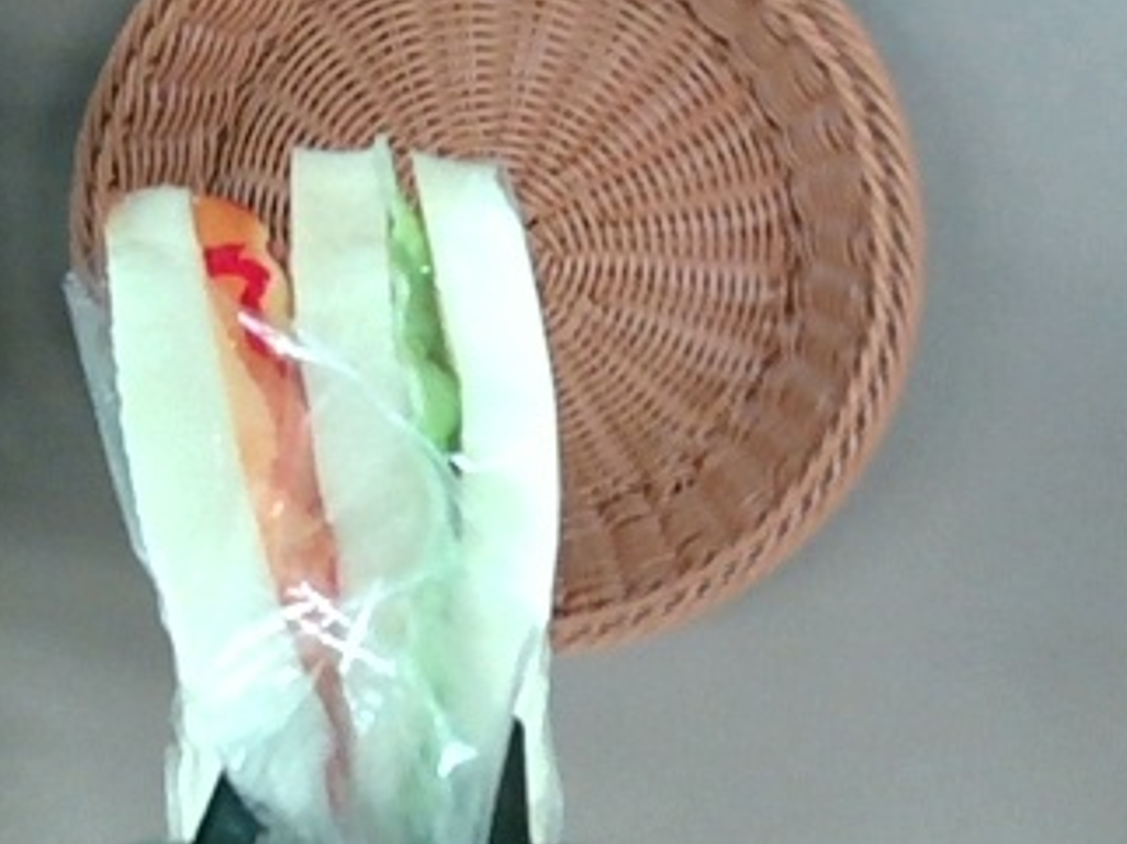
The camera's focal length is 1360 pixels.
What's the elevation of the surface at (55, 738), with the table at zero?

0.0 centimeters.

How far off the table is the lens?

49.8 centimeters.

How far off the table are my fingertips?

36.0 centimeters.

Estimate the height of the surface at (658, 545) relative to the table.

3.9 centimeters.

